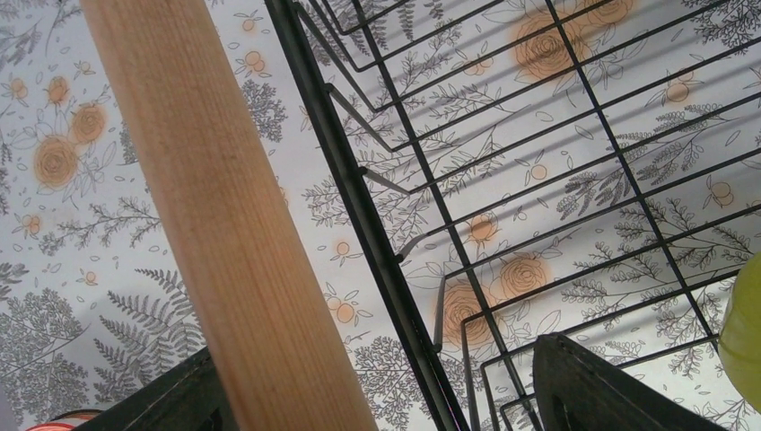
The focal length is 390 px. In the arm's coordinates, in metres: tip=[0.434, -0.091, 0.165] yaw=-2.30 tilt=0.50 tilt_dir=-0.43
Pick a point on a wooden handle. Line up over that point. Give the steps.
Wooden handle: pixel (278, 354)
Spot straight below the gripper: (389, 355)
Gap right in the picture ≈ -0.011 m
Gap up in the picture ≈ 0.011 m
Picture right, in the arm's axes = (cos(yaw), sin(yaw)) = (cos(-2.30), sin(-2.30)) = (-0.666, -0.746)
Picture up, in the arm's axes = (-sin(yaw), cos(yaw)) = (0.746, -0.666)
Move = gap right × picture right + gap up × picture up = -0.011 × (-0.666, -0.746) + 0.011 × (0.746, -0.666) = (0.016, 0.001) m
Goal = tip + move = (0.434, -0.091) + (0.016, 0.001) = (0.450, -0.090) m
Distance to move = √(0.016² + 0.001²) = 0.016 m
Lined up to begin with (within 0.02 m)? 0.016 < 0.02, so yes
